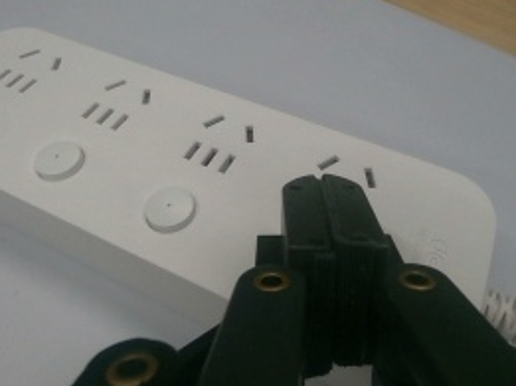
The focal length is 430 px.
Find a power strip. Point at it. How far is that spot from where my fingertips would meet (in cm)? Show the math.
Where the fingertips would meet: at (305, 217), depth ≈ 11.2 cm
Power strip: at (135, 165), depth ≈ 13.2 cm
Ahead = object depth - fingertip depth = 13.2 - 11.2 = 2.0 cm
Right of the fingertips ≈ -5.1 cm
Down from the fingertips ≈ -1.4 cm
Straight-line distance = sqrt(ahead^2 + right^2 + down^2) = sqrt(2.0^2 + (-5.1)^2 + (-1.4)^2) = 5.7 cm
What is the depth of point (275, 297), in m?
0.067
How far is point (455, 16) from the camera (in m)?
0.266
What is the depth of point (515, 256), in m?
0.149
